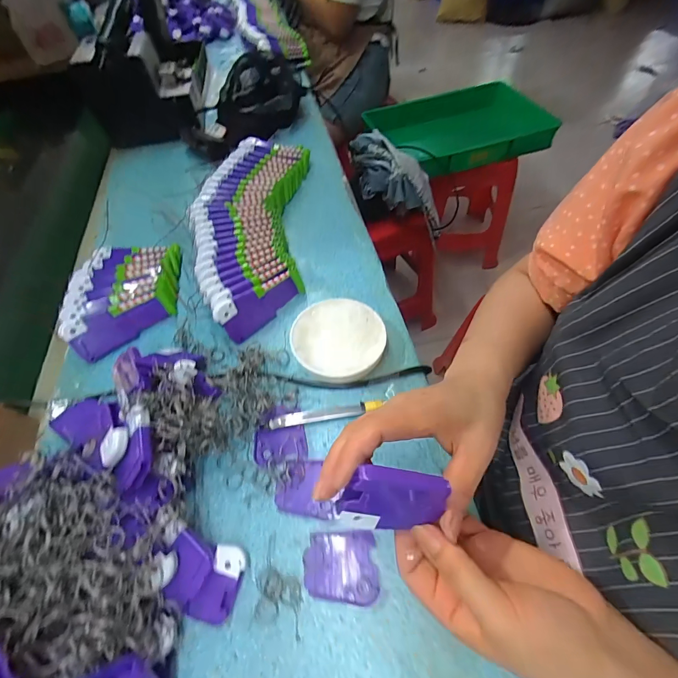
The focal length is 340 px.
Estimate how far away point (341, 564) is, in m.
0.286
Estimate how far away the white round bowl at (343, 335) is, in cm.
39.0
